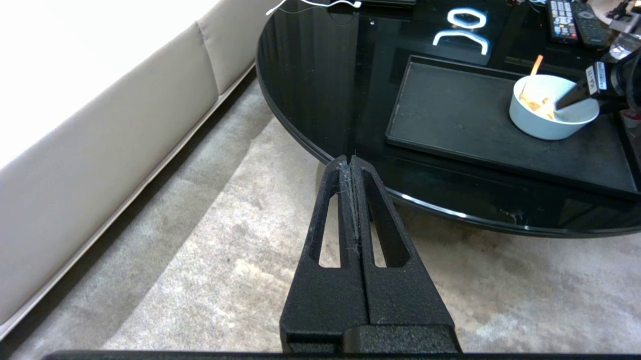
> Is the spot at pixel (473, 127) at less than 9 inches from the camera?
No
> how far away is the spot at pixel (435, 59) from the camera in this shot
26 inches
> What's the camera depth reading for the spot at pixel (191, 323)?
29 inches
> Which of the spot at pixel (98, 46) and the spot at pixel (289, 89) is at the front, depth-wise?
The spot at pixel (289, 89)
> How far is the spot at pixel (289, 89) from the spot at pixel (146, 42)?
17 inches
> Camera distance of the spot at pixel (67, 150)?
25 inches
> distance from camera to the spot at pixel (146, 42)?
30 inches
